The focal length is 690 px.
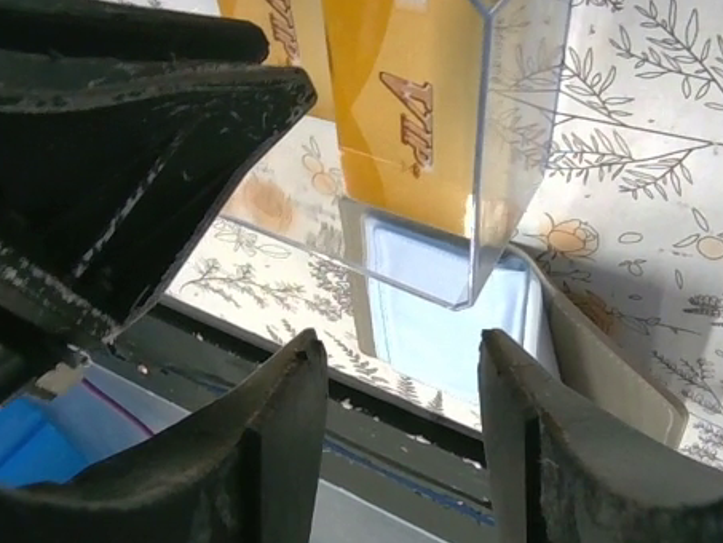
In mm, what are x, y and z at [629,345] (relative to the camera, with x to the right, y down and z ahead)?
(103, 29, 260)

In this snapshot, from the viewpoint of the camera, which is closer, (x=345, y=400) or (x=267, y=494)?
(x=267, y=494)

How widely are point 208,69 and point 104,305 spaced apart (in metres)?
0.059

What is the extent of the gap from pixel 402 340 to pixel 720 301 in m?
0.152

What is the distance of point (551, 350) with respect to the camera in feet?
0.805

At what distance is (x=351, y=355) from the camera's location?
377mm

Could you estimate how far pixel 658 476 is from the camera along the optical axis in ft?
0.228

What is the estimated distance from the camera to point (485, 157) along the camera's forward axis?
182 mm

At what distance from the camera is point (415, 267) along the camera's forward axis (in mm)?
273

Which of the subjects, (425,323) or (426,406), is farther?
(426,406)

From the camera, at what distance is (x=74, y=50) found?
0.161 metres

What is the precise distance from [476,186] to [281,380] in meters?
0.101

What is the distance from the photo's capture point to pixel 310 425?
122mm

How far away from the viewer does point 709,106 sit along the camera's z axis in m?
0.181

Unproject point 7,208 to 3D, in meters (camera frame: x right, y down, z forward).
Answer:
(-0.071, -0.013, 0.143)

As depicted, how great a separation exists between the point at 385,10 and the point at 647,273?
5.11 inches

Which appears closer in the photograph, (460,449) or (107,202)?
(107,202)

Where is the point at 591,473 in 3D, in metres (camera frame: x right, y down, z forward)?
(0.024, 0.021, 0.070)

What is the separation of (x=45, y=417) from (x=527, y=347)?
2.463 ft

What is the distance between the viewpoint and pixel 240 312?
411mm

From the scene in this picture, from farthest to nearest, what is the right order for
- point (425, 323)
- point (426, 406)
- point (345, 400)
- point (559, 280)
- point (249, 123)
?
point (345, 400)
point (426, 406)
point (425, 323)
point (559, 280)
point (249, 123)

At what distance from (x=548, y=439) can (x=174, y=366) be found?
1.528ft

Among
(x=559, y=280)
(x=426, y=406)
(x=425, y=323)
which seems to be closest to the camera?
(x=559, y=280)
